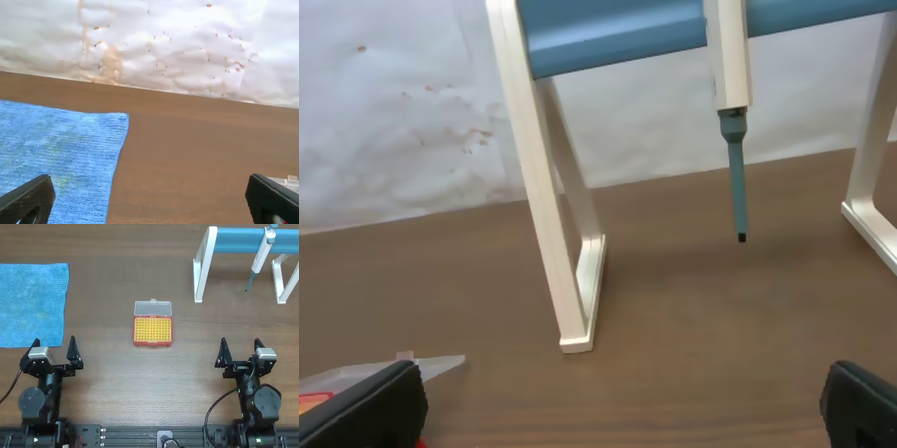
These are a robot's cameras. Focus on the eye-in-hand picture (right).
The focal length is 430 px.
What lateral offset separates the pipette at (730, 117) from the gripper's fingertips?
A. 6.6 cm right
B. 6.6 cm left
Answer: A
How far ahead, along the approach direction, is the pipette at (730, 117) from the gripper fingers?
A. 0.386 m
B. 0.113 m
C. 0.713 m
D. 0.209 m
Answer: D
